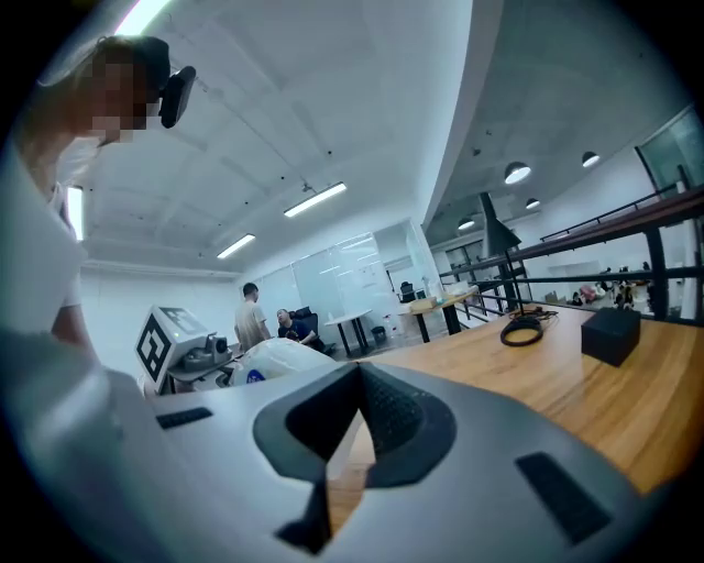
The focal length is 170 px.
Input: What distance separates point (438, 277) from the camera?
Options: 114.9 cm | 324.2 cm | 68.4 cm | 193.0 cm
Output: 324.2 cm
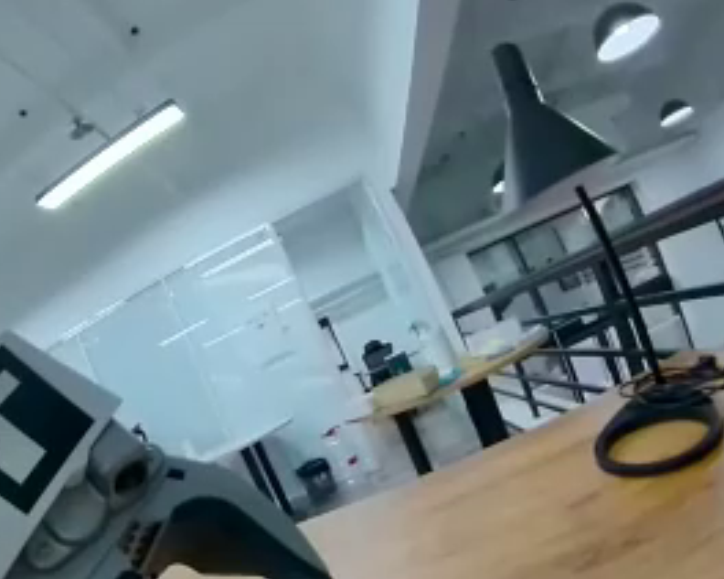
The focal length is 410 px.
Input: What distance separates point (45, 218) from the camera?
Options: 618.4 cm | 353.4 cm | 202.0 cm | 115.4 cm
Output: 353.4 cm
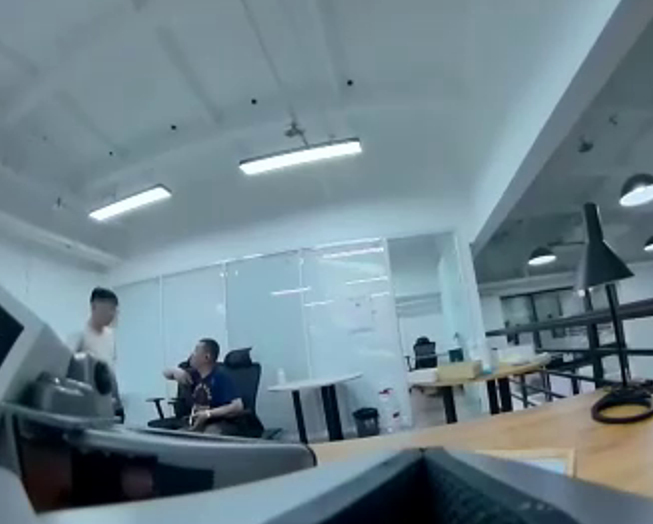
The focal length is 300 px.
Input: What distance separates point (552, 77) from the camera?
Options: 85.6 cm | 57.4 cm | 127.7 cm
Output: 127.7 cm
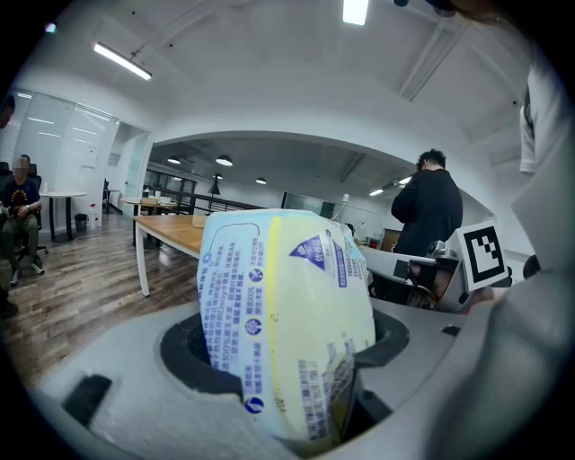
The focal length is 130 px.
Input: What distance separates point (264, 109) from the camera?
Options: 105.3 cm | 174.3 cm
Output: 174.3 cm
